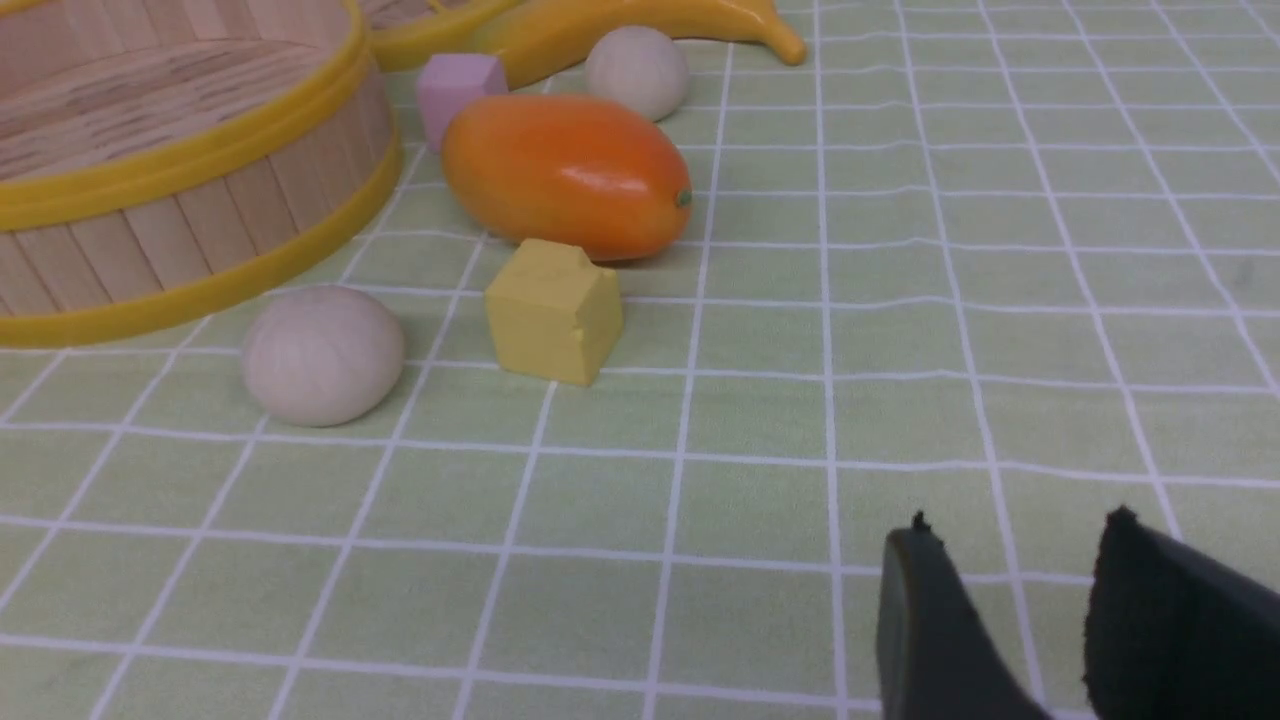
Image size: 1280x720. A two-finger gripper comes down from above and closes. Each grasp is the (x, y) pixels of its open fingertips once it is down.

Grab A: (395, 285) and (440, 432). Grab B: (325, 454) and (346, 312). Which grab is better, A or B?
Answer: B

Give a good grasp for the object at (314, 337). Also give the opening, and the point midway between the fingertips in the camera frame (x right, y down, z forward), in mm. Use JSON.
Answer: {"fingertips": [[214, 379], [455, 367]], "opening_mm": 85, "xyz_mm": [-114, -1, 319]}

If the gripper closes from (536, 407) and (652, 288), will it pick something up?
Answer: Yes

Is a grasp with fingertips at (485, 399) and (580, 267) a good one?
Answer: Yes

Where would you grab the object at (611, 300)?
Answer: [[472, 333], [648, 338]]

